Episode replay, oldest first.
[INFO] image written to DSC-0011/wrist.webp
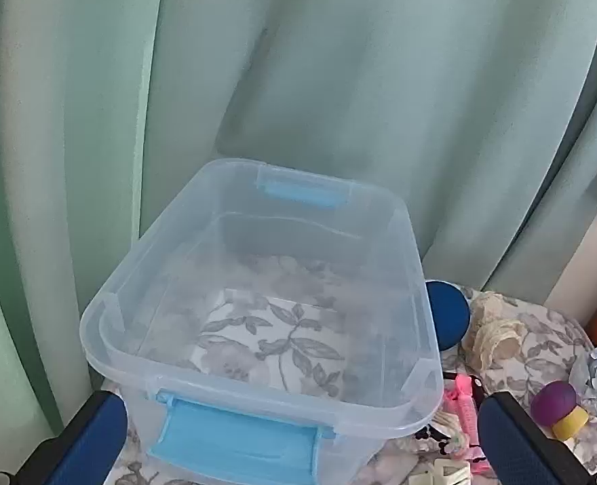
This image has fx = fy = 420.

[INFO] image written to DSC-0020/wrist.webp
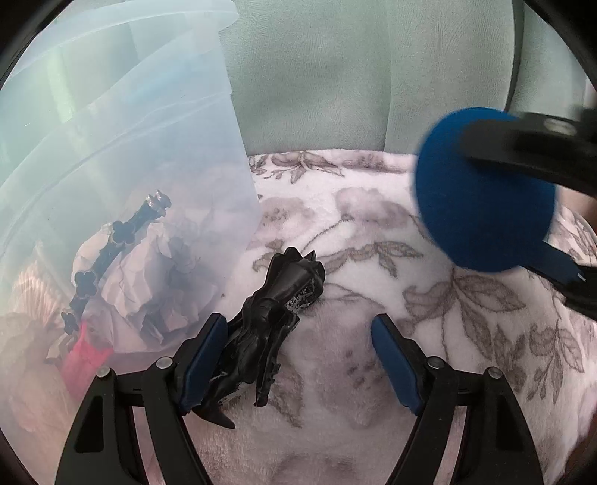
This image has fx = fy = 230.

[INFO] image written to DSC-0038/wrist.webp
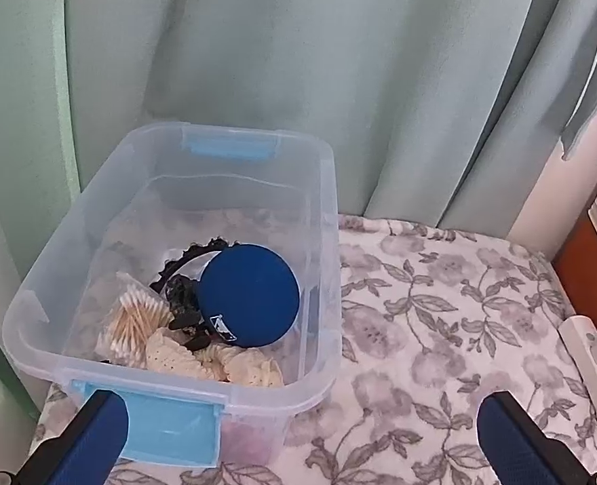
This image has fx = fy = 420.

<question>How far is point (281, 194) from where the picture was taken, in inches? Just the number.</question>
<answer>17.0</answer>
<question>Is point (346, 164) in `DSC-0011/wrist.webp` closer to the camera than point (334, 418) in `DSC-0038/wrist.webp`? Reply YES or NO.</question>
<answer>NO</answer>
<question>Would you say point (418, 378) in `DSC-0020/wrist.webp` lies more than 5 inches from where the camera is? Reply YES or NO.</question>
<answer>NO</answer>
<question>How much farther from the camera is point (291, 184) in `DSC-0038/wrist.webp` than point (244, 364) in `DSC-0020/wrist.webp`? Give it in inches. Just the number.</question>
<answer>12.8</answer>
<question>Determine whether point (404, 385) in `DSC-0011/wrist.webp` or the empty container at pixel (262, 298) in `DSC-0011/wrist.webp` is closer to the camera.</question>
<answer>point (404, 385) in `DSC-0011/wrist.webp`</answer>
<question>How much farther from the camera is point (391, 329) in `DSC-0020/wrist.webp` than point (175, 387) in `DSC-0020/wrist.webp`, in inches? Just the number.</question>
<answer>1.2</answer>
